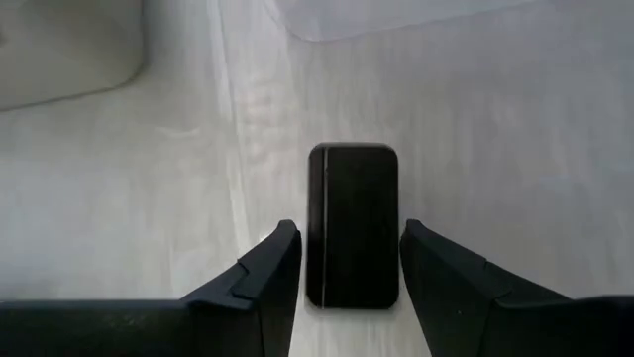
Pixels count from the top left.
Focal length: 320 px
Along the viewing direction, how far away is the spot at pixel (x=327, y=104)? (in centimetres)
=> 20.0 centimetres, roughly.
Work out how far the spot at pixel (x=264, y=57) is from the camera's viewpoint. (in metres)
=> Maybe 0.211 metres.
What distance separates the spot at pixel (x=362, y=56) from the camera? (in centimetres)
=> It's 20.4 centimetres away.
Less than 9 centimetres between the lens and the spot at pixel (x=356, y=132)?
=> no
